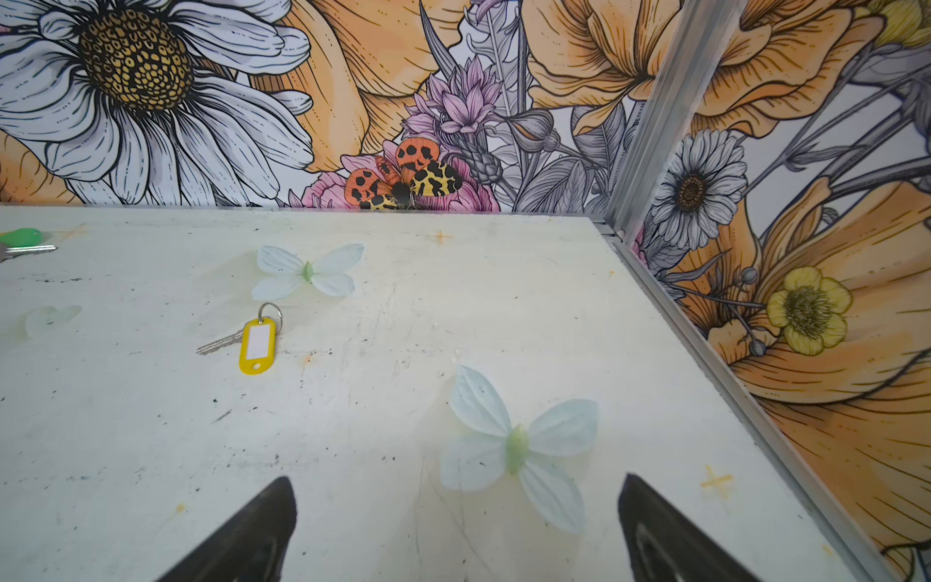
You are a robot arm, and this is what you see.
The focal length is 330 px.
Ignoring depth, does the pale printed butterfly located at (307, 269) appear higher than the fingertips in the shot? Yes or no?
yes
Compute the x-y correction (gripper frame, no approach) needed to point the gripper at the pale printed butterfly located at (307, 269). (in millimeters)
left by 142, down by 25
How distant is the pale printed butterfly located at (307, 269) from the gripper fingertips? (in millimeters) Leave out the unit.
281
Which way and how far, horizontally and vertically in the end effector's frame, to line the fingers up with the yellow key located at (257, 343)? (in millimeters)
left by 149, down by 47
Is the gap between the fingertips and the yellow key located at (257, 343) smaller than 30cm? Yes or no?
yes
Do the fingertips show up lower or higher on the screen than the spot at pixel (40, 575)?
higher
